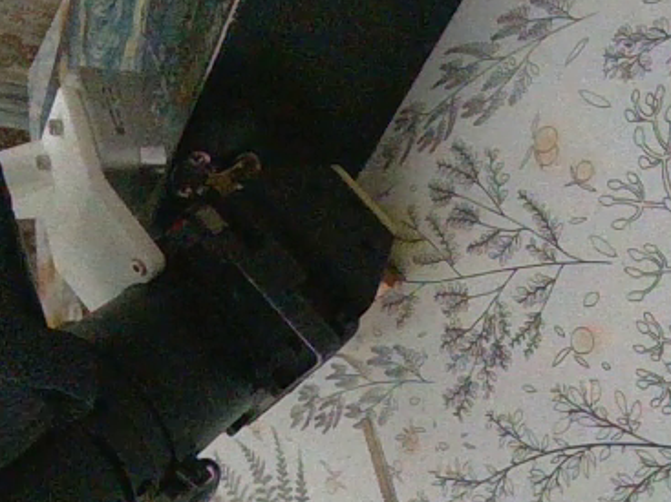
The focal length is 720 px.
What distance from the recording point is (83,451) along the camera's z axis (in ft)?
0.621

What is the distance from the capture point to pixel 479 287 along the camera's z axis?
0.861 ft

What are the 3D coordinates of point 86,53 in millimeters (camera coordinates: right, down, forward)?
(-123, -98, 376)

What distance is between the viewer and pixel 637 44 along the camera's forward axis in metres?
0.214

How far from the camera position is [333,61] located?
274 millimetres

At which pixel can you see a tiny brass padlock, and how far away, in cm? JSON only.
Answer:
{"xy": [216, 176], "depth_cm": 27.9}

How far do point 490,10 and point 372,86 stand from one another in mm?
54

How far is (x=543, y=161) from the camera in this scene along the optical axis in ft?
0.792

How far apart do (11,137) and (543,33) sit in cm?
82.0

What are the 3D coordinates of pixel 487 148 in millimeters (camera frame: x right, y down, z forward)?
(56, -38, 263)

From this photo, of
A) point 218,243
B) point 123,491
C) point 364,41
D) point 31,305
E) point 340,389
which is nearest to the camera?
point 31,305

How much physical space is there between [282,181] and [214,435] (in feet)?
0.297

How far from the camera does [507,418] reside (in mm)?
247

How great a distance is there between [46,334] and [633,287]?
160mm

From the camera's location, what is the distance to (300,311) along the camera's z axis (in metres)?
0.218

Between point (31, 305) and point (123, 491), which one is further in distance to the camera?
point (123, 491)

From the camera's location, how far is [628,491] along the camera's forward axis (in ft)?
0.674

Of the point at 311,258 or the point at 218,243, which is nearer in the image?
the point at 218,243

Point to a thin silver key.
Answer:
(388,495)
